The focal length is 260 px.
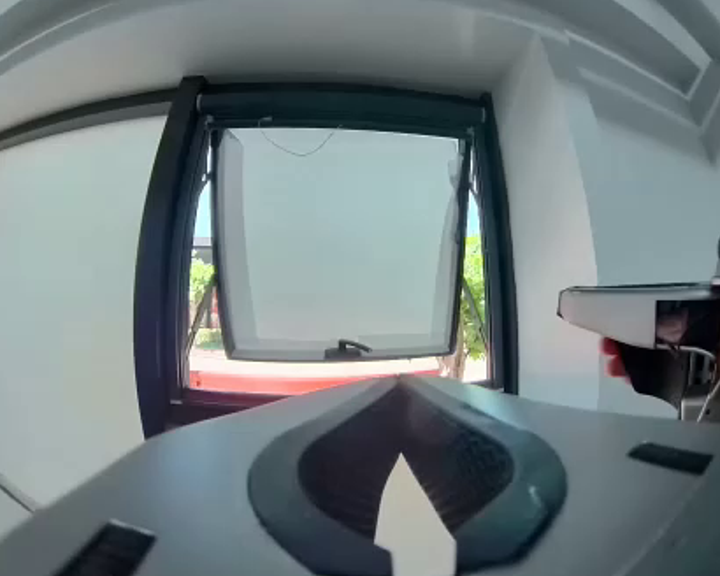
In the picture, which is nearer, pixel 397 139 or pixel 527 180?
pixel 527 180

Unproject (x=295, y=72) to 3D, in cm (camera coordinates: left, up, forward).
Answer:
(20.4, 59.0, 59.5)

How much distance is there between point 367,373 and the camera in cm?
99.1

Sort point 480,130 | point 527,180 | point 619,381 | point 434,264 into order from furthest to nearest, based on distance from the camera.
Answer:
point 434,264, point 480,130, point 527,180, point 619,381

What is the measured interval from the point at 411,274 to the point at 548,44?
2.559ft

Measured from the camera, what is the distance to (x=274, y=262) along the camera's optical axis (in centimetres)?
85.2

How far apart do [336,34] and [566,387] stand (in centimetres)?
95.3

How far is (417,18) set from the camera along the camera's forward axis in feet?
1.281

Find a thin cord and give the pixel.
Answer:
(301,155)

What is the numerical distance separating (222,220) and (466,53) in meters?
0.861

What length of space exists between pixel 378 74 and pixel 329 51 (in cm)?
15.6

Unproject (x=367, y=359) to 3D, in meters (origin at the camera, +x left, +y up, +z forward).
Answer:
(-0.025, -0.247, 0.930)

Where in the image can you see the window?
[338, 246]

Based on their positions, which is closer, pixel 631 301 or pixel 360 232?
pixel 631 301

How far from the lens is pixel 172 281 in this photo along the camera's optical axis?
617 millimetres

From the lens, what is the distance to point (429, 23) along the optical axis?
40.0 centimetres

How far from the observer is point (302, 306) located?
902 mm

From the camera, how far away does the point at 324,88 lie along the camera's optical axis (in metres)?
0.633

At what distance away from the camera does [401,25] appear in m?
0.415
